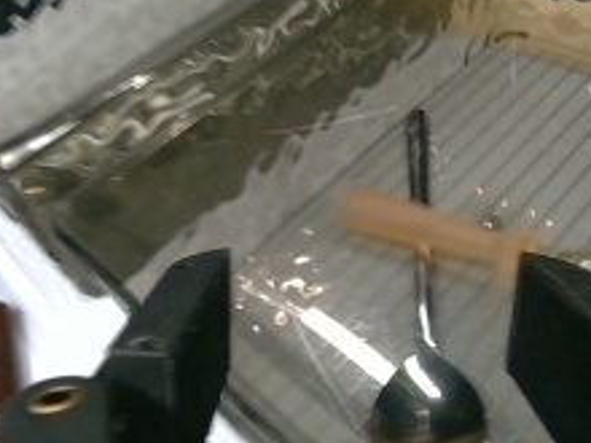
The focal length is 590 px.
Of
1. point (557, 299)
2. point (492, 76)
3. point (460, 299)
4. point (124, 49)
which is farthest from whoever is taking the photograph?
point (124, 49)

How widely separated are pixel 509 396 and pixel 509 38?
20.6cm

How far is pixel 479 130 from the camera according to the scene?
277 millimetres

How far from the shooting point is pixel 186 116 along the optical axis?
0.236m

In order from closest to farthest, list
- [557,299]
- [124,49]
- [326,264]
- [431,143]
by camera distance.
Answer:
[557,299], [326,264], [431,143], [124,49]

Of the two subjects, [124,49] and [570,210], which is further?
[124,49]

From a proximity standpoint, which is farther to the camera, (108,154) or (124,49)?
(124,49)

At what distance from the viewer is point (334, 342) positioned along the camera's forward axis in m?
0.217

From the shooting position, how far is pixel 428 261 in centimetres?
23.1

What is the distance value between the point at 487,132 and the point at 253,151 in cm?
11.1

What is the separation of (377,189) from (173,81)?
9.8 centimetres

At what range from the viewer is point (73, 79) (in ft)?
1.192

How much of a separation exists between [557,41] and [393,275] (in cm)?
16.3

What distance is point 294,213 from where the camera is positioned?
0.265 m

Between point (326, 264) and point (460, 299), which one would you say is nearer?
point (460, 299)

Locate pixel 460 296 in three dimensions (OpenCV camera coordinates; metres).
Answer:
(0.063, 0.029, 0.218)

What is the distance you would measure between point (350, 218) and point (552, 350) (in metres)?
0.166

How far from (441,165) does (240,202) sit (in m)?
0.093

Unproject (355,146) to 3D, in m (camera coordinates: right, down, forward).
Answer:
(0.029, -0.036, 0.281)

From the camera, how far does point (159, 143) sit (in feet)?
0.767

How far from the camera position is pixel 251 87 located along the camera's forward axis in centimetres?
23.6

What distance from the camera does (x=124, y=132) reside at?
0.227m

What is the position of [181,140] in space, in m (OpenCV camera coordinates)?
(-0.045, -0.032, 0.237)
